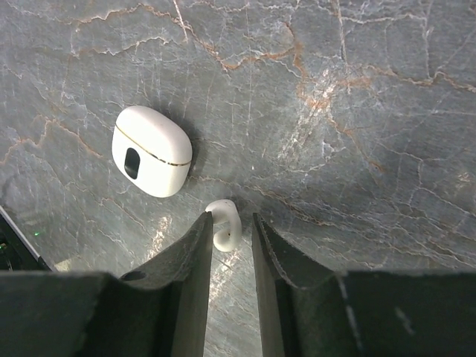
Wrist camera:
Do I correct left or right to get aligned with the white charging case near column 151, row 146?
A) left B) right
A) left
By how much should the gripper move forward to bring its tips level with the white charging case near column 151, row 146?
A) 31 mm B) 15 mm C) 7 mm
A) 31 mm
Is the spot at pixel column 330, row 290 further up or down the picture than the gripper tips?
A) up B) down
B) down
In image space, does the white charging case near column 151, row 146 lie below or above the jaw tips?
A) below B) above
B) above
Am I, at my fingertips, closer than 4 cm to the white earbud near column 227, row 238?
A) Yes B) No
A) Yes
